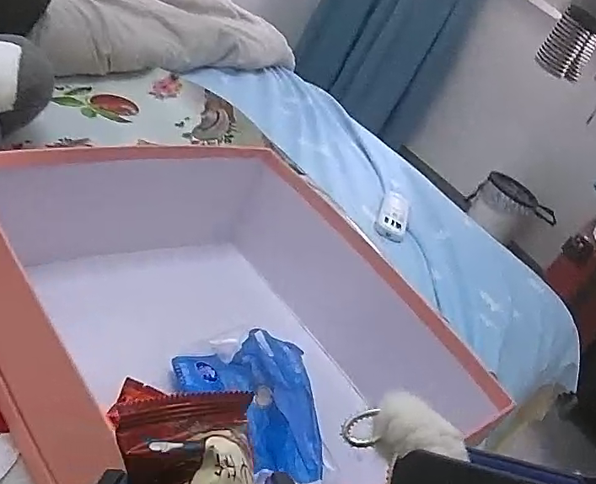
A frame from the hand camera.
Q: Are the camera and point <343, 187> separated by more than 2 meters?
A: no
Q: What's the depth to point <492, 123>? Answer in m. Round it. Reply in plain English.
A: Point <492, 123> sits 2.5 meters from the camera.
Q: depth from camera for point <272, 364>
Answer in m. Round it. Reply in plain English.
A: Point <272, 364> lies at roughly 0.5 meters from the camera.
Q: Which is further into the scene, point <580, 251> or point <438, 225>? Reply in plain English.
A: Seen from the camera, of point <580, 251> and point <438, 225> the further one is point <580, 251>.
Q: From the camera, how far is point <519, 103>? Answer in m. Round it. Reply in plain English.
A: The distance between the lens and point <519, 103> is 2.4 meters.
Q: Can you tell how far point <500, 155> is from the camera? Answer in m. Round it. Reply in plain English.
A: Point <500, 155> appears at a camera distance of 2.5 meters.
